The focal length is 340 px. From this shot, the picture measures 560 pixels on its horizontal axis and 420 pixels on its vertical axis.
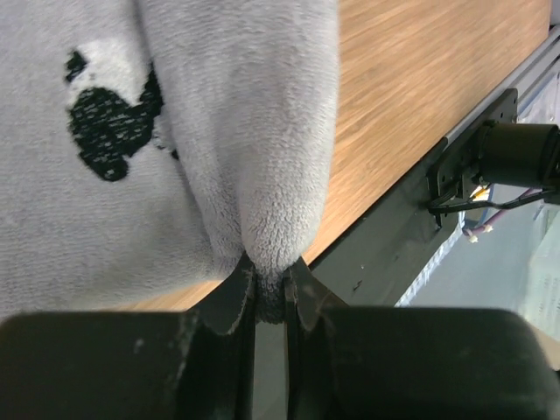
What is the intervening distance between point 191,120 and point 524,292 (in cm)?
86.5

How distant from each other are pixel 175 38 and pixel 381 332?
0.115 m

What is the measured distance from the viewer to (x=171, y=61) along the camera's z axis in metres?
0.116

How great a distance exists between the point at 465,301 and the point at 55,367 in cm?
52.7

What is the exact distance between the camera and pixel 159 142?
0.124 metres

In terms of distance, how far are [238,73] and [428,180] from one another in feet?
0.819

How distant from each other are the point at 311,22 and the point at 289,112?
32mm

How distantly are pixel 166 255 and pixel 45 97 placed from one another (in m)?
0.066

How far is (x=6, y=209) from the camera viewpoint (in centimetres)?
9.9

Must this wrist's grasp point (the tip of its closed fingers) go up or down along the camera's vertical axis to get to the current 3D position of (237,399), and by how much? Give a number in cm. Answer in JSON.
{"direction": "down", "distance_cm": 2.0}

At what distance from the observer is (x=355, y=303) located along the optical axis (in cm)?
27.3

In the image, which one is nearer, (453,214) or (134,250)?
(134,250)

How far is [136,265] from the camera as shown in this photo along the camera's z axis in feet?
0.419

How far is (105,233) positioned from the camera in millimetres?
118

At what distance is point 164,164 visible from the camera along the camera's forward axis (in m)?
0.127

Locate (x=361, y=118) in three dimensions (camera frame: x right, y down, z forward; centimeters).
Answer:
(5.6, -6.4, 23.5)

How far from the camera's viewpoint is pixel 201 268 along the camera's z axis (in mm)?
146

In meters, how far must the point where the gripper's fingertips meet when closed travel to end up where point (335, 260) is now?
0.106

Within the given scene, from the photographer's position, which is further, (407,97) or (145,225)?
(407,97)

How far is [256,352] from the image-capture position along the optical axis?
21.0 centimetres

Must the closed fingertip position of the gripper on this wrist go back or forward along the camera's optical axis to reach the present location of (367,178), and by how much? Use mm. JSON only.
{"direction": "forward", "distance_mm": 105}

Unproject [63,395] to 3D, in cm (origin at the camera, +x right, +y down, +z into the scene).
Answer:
(-1.9, 1.6, 2.9)

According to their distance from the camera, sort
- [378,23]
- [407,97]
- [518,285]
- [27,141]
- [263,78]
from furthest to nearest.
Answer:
[518,285]
[407,97]
[378,23]
[263,78]
[27,141]

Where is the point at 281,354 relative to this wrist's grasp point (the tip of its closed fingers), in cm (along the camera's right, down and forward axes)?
(0.4, 7.6, 7.6)

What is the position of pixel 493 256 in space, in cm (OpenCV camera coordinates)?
(32.3, 6.8, 51.8)

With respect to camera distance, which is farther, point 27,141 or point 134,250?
point 134,250

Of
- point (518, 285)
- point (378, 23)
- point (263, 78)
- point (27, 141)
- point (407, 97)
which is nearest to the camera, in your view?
point (27, 141)
